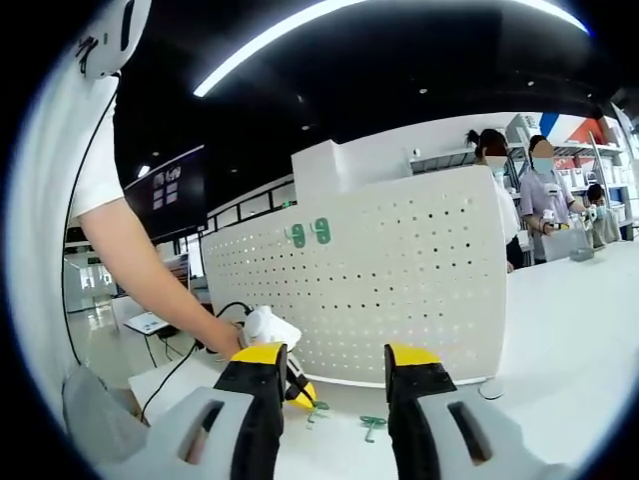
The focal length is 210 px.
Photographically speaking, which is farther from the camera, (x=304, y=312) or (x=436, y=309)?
(x=304, y=312)

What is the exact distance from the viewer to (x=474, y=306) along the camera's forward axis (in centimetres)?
26.6

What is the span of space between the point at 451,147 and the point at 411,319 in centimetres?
283.4

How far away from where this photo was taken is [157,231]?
0.66m

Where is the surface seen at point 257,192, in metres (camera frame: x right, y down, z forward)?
(-1.612, -1.148, 4.278)

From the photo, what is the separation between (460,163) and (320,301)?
2.66 metres

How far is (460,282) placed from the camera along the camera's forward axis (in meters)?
0.28

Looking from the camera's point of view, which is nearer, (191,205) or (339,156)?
(191,205)

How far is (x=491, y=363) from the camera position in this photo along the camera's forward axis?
0.25 meters

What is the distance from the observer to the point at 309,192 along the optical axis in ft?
9.92

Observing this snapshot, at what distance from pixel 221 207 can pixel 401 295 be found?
5.36 m

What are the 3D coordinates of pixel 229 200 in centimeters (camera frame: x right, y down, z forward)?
(-241.0, -106.0, 448.5)

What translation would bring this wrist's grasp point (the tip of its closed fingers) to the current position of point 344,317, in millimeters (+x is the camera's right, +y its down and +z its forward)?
(12, 73, 235)

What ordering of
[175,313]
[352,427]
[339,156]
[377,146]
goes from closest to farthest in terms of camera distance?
[175,313], [352,427], [377,146], [339,156]

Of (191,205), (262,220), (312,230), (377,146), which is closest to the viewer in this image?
(312,230)

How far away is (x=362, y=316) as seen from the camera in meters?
0.35

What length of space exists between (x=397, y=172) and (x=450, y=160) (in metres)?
0.78

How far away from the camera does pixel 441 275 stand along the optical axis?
0.949ft

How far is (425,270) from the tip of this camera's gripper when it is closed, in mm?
217

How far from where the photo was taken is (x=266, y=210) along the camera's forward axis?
4.29 m

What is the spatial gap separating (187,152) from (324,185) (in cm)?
233.5

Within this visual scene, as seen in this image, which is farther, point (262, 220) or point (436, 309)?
point (262, 220)

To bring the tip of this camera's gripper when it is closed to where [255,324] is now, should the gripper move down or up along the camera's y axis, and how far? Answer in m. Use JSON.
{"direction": "down", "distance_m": 0.047}

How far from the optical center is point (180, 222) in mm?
660

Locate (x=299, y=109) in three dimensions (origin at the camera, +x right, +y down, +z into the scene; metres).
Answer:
(-0.412, -1.713, 2.248)

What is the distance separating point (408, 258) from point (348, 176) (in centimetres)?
287.8

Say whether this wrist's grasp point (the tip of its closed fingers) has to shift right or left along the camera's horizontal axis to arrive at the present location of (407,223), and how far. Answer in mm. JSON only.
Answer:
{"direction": "right", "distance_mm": 104}
